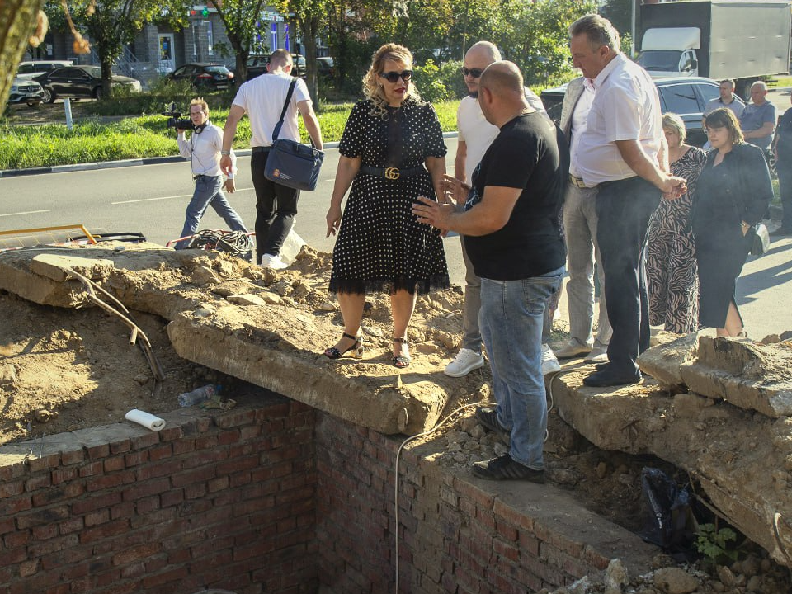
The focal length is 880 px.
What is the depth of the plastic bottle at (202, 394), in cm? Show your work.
Endpoints: (178, 402), (221, 388)
Real span: about 27.3 cm
Span in pixels = sqrt((221 - 178)^2 + (402 - 388)^2) = 45 px
Depth = focal length * real span / span in pixels = 880 * 27.3 / 45 = 533.9 cm
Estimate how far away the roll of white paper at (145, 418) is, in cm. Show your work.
Endpoints: (127, 412), (164, 428)
Real span: about 22.1 cm
Span in pixels = sqrt((164 - 127)^2 + (428 - 412)^2) = 40 px
Depth = focal length * real span / span in pixels = 880 * 22.1 / 40 = 486.2 cm
